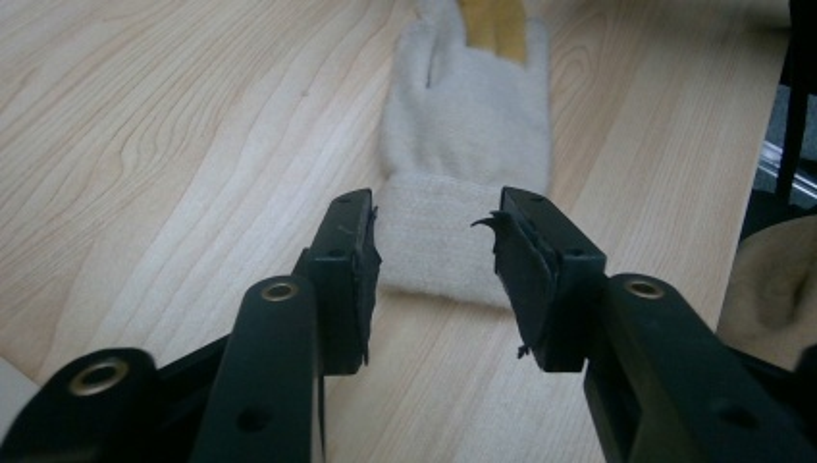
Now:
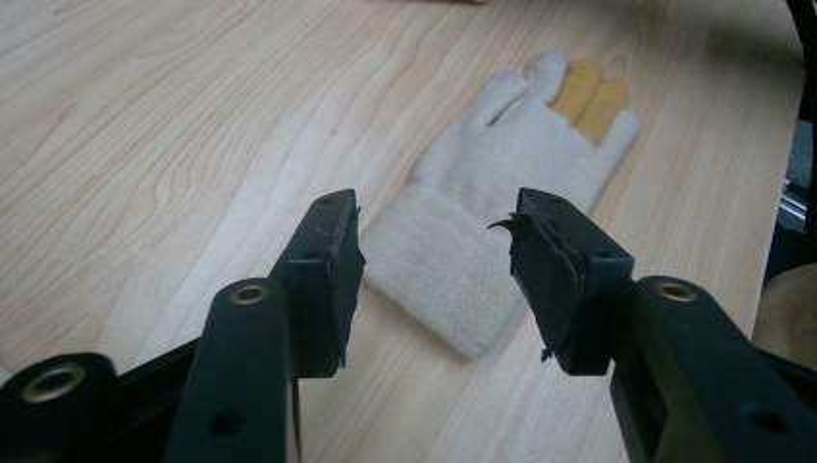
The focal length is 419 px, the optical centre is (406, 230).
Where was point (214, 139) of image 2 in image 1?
[182, 103]
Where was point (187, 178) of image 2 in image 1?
[154, 142]
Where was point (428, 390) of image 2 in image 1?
[399, 346]
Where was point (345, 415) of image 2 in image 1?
hidden
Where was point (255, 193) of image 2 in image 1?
[223, 156]
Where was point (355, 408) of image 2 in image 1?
hidden
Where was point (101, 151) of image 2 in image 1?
[64, 117]
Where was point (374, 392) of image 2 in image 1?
hidden
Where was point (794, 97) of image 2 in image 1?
[779, 52]
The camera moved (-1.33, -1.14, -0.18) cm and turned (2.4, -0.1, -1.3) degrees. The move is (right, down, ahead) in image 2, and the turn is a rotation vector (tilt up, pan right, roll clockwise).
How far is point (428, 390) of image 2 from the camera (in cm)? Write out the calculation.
Match in image 1: (399, 346)
Lens distortion: small
Without the rotation = (399, 346) rotated by (-2.4, 0.1, 1.3) degrees = (397, 365)
Shift in x = 397 - 428 = -31 px
Pixels from centre = 397 - 406 = -9 px
Depth = (focal length * move right - pixels from centre * move ahead) / shift = (419 * (-1.33) - (-9) * (-0.18)) / (-31) = (-557.27 - 1.62) / (-31) = -558.89 / (-31) = 18.0 cm
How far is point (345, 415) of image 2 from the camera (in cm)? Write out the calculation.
Match in image 1: hidden, so can't triangulate
Estimated depth ~ 16.5 cm
